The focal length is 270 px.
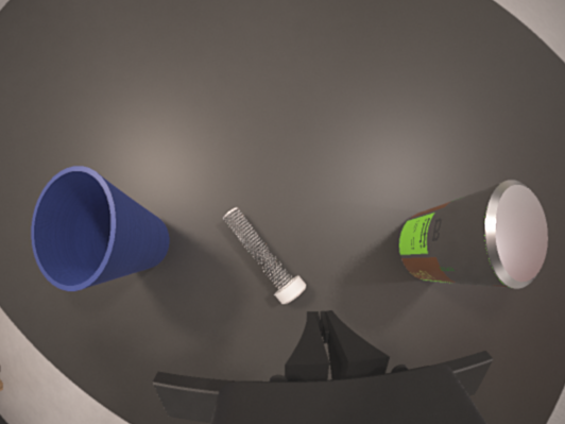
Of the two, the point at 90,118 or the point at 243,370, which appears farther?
the point at 90,118

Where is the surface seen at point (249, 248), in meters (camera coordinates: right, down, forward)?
(-0.027, 0.029, 0.213)

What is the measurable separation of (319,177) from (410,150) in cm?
10.3

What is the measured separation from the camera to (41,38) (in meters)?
0.275

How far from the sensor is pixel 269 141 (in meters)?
0.246

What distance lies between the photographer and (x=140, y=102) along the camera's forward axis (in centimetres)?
25.1

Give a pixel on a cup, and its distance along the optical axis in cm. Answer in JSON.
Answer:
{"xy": [85, 232], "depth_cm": 17.2}

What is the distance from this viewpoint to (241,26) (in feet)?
0.892

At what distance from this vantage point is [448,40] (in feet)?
0.934

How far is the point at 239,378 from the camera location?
20.9 centimetres

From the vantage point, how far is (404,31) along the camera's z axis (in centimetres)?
28.1

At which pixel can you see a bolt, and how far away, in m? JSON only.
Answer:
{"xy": [262, 256], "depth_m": 0.210}

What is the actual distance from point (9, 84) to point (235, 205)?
48.8 cm

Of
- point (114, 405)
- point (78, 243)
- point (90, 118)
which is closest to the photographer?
point (78, 243)

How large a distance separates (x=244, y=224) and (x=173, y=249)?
7.1cm

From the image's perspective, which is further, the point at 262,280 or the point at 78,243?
the point at 262,280

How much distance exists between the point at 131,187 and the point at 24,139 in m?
0.219

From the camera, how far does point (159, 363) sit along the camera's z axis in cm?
20.8

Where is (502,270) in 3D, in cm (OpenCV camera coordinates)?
(12.0, 3.2, 11.1)

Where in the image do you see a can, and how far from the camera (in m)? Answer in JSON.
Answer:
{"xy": [479, 238], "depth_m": 0.122}
